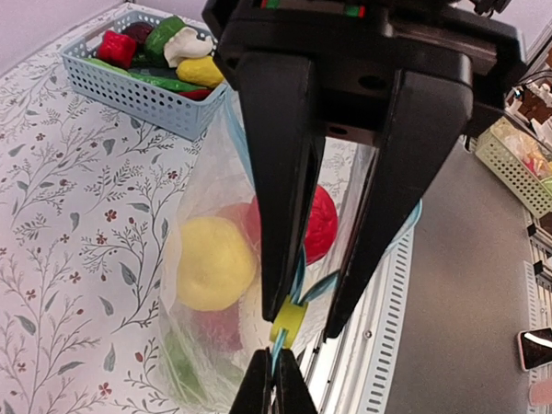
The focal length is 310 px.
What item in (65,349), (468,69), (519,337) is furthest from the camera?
(519,337)

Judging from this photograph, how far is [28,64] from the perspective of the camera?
1.517ft

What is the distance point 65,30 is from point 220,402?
810 mm

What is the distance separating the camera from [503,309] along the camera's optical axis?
0.46 meters

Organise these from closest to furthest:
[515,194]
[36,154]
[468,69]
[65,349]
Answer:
1. [468,69]
2. [65,349]
3. [36,154]
4. [515,194]

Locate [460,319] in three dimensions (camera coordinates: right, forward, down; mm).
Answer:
(295, 421, 181)

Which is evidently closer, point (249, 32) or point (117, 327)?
point (249, 32)

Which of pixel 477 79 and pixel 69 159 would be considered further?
pixel 69 159

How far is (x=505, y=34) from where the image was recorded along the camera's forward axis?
6.2 centimetres

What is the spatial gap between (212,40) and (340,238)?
16.51 inches

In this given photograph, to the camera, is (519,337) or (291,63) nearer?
(291,63)

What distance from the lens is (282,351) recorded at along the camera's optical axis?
0.09 m

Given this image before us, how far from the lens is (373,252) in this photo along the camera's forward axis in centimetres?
8.0

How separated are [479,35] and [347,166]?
466 millimetres

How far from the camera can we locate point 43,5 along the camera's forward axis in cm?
45.2

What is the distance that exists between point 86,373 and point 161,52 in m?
0.49

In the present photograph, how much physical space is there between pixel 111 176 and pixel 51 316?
206mm

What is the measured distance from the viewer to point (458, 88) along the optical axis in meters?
0.06

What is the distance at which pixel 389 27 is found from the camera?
69 mm

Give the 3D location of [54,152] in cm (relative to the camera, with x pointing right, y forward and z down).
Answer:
(-33.1, 38.5, -8.1)

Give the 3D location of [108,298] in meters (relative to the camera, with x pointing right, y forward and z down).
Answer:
(-0.190, 0.311, 0.104)

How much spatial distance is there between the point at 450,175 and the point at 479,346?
0.36m

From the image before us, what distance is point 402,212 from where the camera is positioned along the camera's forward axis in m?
0.08
